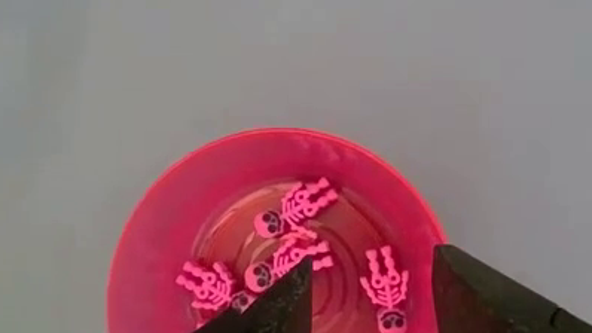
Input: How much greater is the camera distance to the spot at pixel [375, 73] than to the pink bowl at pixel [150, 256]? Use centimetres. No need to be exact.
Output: 3 cm
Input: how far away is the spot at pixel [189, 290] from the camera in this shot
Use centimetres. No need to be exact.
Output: 20 cm
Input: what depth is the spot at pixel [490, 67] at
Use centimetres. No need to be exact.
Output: 20 cm
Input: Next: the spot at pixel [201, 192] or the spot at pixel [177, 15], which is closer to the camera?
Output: the spot at pixel [201, 192]
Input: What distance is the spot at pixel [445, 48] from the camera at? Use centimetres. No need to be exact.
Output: 20 cm
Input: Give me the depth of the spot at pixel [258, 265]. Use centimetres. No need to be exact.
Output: 19 cm
